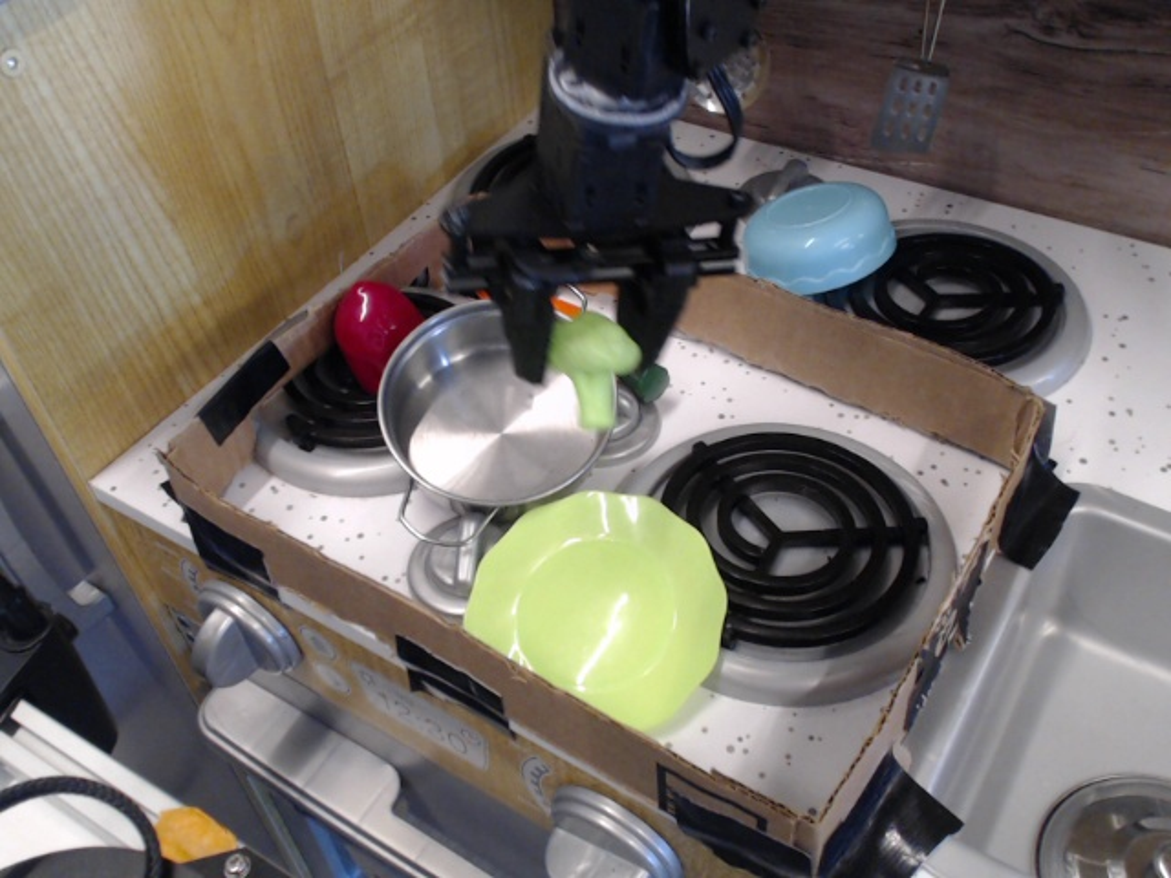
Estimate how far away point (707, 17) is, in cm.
29.6
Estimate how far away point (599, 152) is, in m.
0.326
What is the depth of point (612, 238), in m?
0.349
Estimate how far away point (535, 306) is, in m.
0.362
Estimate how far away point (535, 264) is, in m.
0.356
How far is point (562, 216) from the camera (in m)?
0.349
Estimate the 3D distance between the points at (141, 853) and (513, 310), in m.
0.189
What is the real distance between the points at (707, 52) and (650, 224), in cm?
6.1
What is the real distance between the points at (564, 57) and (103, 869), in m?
0.244
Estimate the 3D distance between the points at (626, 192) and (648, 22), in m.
0.059
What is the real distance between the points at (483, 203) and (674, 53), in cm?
7.9
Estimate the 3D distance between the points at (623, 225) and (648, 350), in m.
0.057
